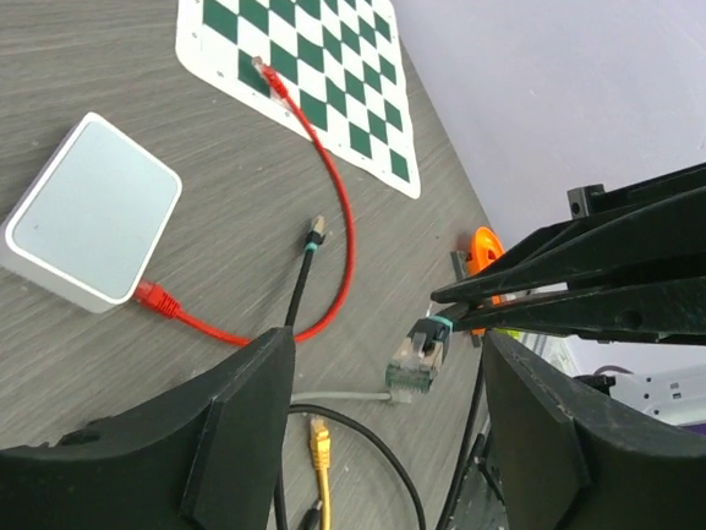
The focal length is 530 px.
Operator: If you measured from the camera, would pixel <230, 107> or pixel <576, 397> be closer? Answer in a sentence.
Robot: Pixel <230, 107> and pixel <576, 397> differ in depth, and the closer of them is pixel <576, 397>.
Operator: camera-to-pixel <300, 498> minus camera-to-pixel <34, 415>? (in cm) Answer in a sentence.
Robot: Pixel <300, 498> sits deeper in the scene than pixel <34, 415>, by 10.7 cm.
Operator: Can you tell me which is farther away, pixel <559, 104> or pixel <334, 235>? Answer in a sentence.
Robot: From the camera's viewpoint, the farther of pixel <559, 104> and pixel <334, 235> is pixel <559, 104>.
